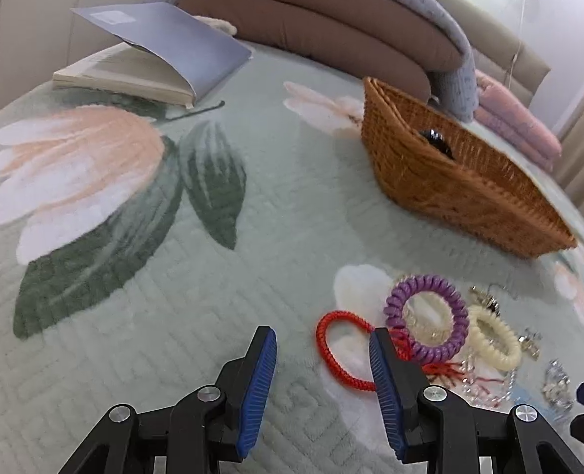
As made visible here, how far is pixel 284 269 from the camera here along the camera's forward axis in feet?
0.534

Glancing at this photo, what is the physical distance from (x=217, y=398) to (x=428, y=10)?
0.779 meters

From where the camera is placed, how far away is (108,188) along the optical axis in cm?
16.0

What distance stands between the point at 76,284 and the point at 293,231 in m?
0.126

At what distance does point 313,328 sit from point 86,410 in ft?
0.360

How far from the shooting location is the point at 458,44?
559 millimetres

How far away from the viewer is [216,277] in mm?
146

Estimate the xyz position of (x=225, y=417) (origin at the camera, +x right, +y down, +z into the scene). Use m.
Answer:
(-0.020, 0.049, 0.073)

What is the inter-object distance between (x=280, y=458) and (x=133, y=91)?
0.307m

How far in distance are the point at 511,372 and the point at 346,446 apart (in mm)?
143

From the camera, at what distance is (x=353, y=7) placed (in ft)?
1.673

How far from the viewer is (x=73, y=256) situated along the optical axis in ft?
0.405

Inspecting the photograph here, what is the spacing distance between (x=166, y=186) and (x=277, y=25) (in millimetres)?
539

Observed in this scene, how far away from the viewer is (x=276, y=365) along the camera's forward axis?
12.4 cm

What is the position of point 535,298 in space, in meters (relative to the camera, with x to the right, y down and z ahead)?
(0.250, 0.061, 0.241)

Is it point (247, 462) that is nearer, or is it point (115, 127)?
point (247, 462)

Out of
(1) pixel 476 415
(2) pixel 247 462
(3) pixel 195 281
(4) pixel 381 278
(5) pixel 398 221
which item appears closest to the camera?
(1) pixel 476 415

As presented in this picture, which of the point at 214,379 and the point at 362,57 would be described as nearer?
the point at 214,379

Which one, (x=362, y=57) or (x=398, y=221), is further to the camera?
(x=362, y=57)

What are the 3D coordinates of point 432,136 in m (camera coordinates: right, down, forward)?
(0.129, -0.096, 0.257)

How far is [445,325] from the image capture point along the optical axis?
172 millimetres

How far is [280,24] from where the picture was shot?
1.729 feet

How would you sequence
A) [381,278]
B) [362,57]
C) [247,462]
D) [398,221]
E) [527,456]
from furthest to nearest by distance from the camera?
[362,57] > [398,221] > [381,278] > [247,462] > [527,456]
